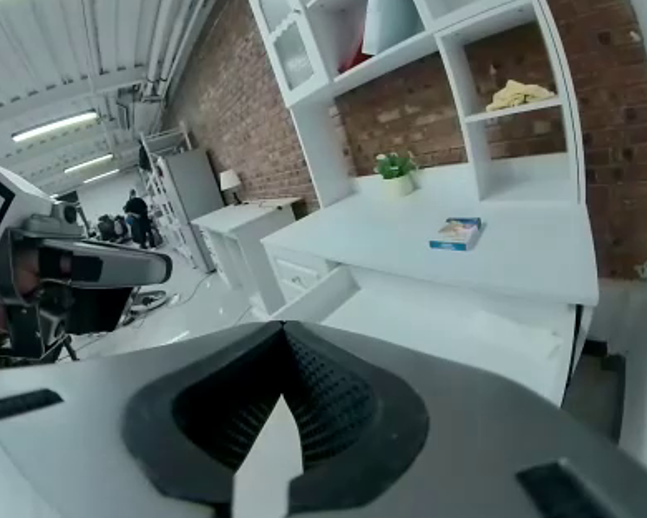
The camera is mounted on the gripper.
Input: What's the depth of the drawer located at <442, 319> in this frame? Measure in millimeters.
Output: 549 millimeters
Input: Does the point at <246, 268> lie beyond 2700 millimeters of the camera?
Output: no
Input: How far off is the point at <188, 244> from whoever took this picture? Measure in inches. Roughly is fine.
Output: 115 inches
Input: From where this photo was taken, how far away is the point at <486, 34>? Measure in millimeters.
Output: 513 millimeters
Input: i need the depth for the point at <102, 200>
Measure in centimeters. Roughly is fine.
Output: 332 centimeters
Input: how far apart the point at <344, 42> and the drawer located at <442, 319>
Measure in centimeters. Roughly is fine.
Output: 104 centimeters
